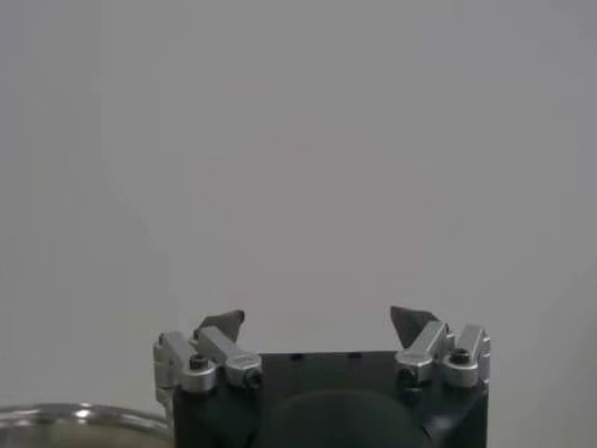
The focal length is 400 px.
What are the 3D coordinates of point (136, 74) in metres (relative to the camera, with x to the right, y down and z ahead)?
(-0.226, -0.208, 0.565)

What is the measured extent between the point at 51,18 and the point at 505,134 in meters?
0.661

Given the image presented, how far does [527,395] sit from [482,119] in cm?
37.7

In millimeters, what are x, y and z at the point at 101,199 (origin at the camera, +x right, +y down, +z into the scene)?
(-275, -35, 564)

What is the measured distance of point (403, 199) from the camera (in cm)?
55.7

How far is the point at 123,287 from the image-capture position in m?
0.559

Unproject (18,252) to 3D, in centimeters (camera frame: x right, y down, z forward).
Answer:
(-39.2, 4.0, 56.4)

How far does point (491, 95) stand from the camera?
562 millimetres

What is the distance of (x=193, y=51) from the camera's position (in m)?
0.564

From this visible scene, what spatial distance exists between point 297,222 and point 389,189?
137mm

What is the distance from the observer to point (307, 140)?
1.839 feet

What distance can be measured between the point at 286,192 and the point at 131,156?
221 mm

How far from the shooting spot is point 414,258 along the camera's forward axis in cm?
55.2

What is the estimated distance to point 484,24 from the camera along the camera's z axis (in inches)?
21.75

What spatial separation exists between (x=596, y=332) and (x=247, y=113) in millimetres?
554

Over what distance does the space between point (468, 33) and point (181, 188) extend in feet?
1.490

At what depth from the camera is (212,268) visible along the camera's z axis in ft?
1.824

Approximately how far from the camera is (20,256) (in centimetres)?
56.4
